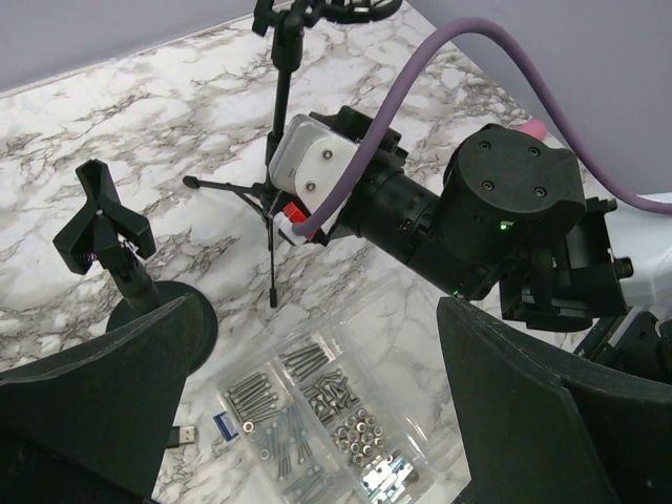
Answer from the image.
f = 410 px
**Question:** does the tool need to go right to center on the clip stand at pixel 87,240
**Answer:** no

**Question:** How far should the end effector advance along its axis to be level with the clip stand at pixel 87,240? A rough figure will do.
**Answer:** 8 centimetres

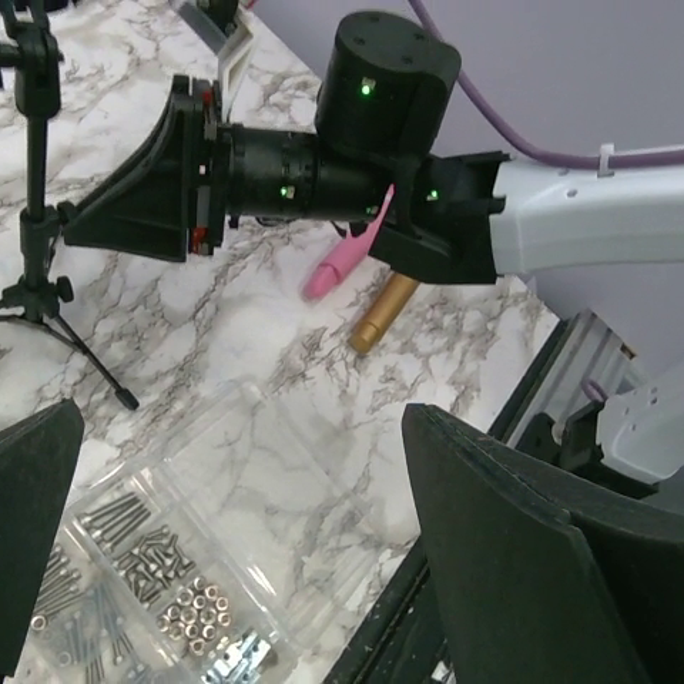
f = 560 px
**Question:** does the tool need to go right to center on the tripod
**Answer:** no

**Question:** How far should the end effector advance along its axis to be level with the tripod? A rough figure will do.
**Answer:** 18 centimetres

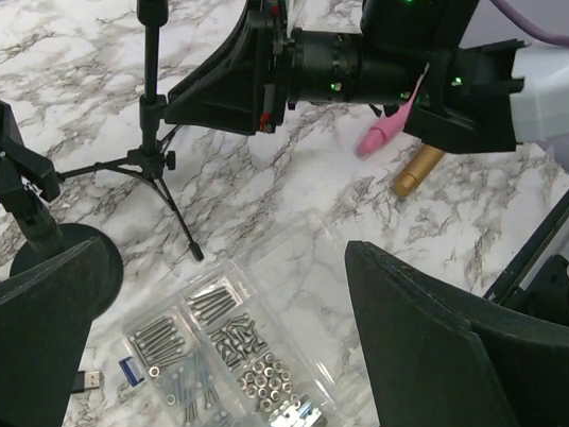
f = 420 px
**Question:** does the tool need to go right to center on the tripod at pixel 152,157
**Answer:** no

**Question:** How far should the end effector advance along its axis to be level with the tripod at pixel 152,157? A rough figure will do.
**Answer:** 21 centimetres

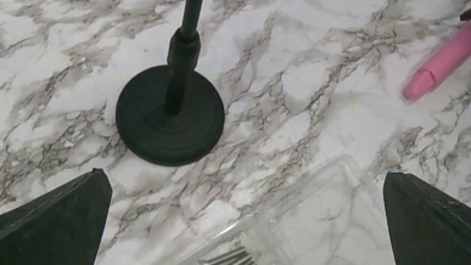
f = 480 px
**Question:** does the tool need to go right to center on the clip stand at pixel 170,114
**Answer:** no

**Question:** How far should the end effector advance along its axis to be level with the clip stand at pixel 170,114? A rough figure will do.
**Answer:** 23 centimetres

